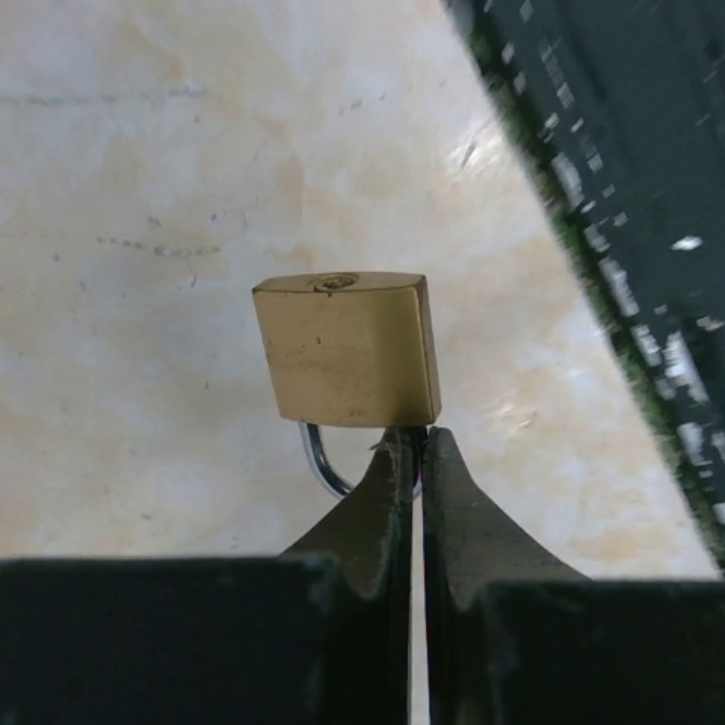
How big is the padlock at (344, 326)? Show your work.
Actual size ≈ 3.3 cm
Opposite edges: (341, 272), (351, 426)
Size in the image = √((351 − 341)² + (426 − 272)²) = 154 px
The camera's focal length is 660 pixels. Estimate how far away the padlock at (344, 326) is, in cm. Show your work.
Distance from the camera = focal length × actual size ÷ size in the image = 660 × 3.3 ÷ 154 = 14.1 cm
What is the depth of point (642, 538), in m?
0.220
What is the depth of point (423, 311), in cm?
12.9
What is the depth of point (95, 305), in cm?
18.0
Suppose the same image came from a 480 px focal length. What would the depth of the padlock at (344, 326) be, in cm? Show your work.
Distance from the camera = focal length × actual size ÷ size in the image = 480 × 3.3 ÷ 154 = 10.3 cm
